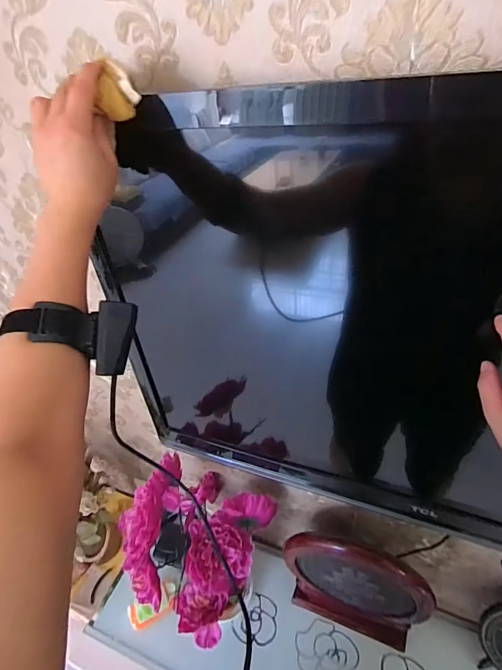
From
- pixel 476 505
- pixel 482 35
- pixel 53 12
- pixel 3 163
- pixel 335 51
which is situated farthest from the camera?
pixel 476 505

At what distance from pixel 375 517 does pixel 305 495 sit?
145 millimetres

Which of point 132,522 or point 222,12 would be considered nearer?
point 222,12

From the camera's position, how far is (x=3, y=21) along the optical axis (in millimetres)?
476

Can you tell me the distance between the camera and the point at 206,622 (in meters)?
0.734

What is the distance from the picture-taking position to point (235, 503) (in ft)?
2.667

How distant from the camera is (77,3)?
43.2cm

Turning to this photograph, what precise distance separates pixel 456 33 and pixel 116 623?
4.053ft

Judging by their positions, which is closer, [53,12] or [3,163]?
[53,12]

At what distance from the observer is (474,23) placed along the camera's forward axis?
1.058 feet

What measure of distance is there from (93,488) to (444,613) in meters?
0.848

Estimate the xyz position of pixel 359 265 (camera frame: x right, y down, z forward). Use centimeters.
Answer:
(31.5, -20.3, 115.0)

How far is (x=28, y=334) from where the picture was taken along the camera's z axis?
0.335m

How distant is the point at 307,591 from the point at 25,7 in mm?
1122

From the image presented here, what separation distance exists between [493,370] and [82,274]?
40.9 cm

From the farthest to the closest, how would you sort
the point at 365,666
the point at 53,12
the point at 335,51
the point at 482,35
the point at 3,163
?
1. the point at 365,666
2. the point at 3,163
3. the point at 53,12
4. the point at 335,51
5. the point at 482,35

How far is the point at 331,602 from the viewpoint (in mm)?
883

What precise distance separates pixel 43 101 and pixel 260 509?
2.496ft

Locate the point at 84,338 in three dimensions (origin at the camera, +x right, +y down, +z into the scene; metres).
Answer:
(-0.151, 0.003, 0.358)

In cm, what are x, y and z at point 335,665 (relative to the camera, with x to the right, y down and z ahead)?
(17.9, 70.2, 84.3)

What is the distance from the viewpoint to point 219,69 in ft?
1.367

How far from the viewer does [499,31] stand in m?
0.319

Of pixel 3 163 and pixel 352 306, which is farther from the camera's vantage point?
pixel 352 306
